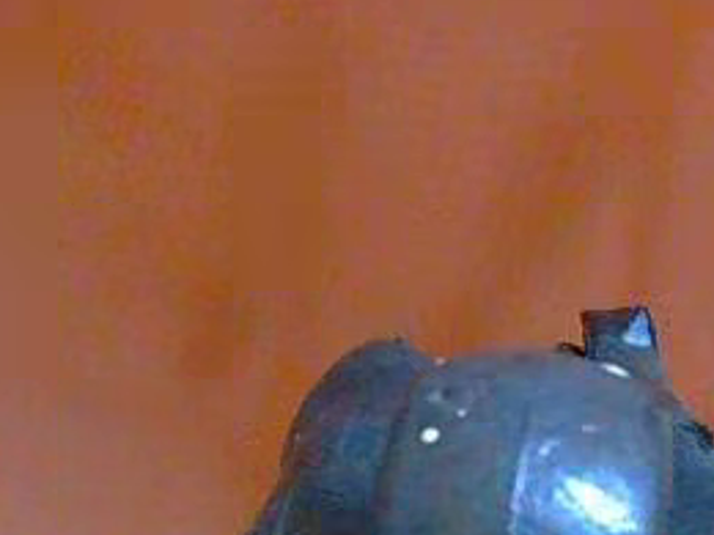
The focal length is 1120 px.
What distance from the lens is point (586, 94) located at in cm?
37.2

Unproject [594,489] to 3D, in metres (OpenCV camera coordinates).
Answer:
(0.013, 0.012, 0.059)

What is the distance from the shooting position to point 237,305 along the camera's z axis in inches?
18.80

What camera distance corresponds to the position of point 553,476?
0.194 ft

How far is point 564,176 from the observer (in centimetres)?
39.2

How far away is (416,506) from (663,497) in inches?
0.57

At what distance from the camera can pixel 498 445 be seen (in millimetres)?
61

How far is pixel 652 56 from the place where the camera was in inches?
14.07

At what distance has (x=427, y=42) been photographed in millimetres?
381

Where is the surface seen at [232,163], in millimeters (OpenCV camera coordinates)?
(-47, -40, 434)

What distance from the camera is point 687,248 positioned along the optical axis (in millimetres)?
390

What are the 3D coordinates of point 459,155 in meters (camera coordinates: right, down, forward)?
(0.038, -0.040, 0.401)

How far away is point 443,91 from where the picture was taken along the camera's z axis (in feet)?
1.279
